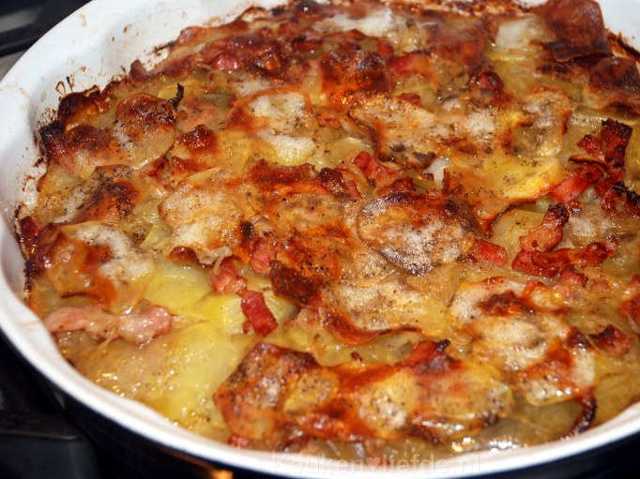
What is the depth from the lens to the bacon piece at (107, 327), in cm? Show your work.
Opposite edges: (44, 324), (171, 324)
Physical size across the view ~ 4.2 cm
Size in pixels = 171 - 44 = 127 px
Focal length ~ 1940 px
Distance from the camera = focal length * physical size / size in pixels = 1940 * 4.2 / 127 = 64.2 cm
